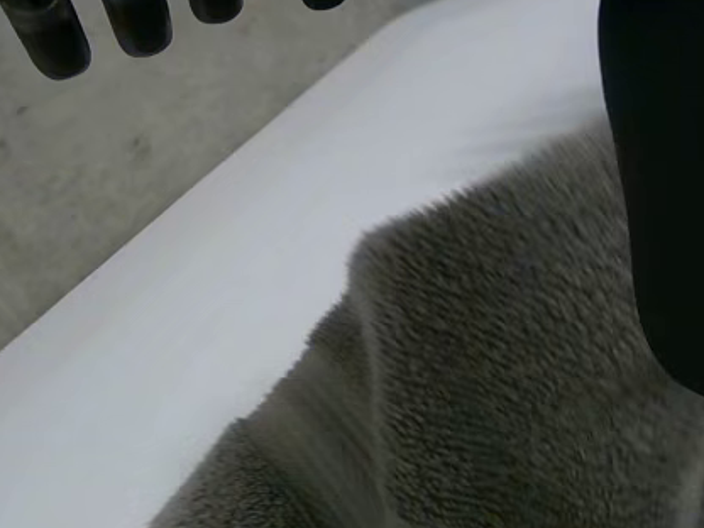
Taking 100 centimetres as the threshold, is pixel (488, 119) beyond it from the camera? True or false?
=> False.
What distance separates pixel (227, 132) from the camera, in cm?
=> 78.2 centimetres.
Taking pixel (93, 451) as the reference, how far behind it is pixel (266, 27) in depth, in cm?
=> 39.8 centimetres.
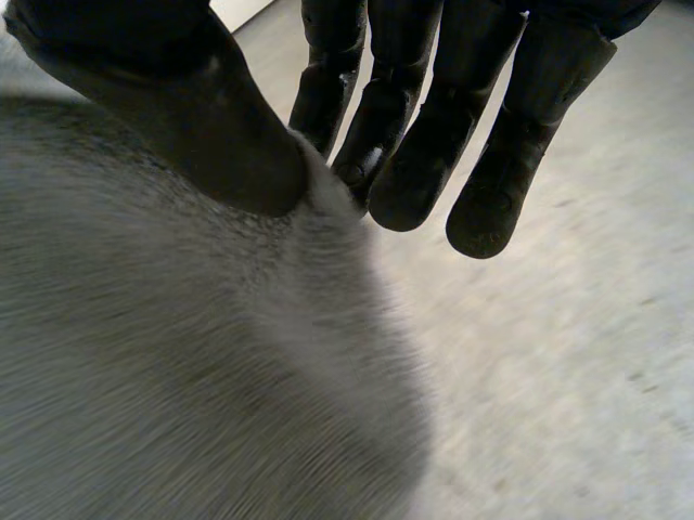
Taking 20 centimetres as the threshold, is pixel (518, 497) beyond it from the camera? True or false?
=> True.
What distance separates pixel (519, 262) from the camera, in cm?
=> 71.6 centimetres.
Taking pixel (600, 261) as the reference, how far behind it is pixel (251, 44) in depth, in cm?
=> 29.2 centimetres.
